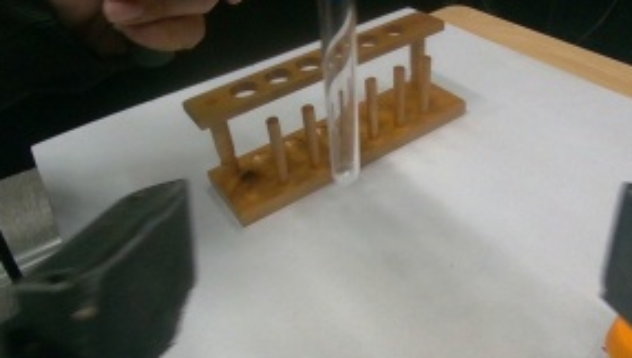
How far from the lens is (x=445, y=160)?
1.344 feet

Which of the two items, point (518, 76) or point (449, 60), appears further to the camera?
point (449, 60)

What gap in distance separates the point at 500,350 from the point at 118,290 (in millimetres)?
259

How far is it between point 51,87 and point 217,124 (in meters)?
0.118

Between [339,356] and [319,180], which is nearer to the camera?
[339,356]

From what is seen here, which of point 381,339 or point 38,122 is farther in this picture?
point 38,122

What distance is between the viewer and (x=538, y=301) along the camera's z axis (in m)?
0.292

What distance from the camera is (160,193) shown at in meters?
0.087

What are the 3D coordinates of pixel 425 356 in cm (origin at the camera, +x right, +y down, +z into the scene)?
(6.4, 10.4, 27.6)

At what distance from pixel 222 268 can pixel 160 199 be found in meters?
0.275

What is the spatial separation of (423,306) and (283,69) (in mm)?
212

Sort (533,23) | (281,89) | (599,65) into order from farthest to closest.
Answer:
(533,23), (599,65), (281,89)

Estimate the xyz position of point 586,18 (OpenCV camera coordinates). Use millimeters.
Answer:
(861, -510, 1460)

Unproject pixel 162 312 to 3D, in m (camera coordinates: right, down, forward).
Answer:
(-0.025, 0.022, 0.079)

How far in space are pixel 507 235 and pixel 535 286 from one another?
0.047 metres

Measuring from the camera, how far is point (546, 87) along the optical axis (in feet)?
1.573

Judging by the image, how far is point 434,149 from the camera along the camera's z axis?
0.424m

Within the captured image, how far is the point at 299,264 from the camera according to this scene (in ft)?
1.126

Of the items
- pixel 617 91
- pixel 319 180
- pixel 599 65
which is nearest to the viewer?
pixel 319 180

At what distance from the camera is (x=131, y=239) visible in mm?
71

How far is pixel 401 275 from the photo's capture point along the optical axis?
32.3cm

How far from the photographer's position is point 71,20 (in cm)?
23.8

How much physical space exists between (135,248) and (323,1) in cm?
13.0
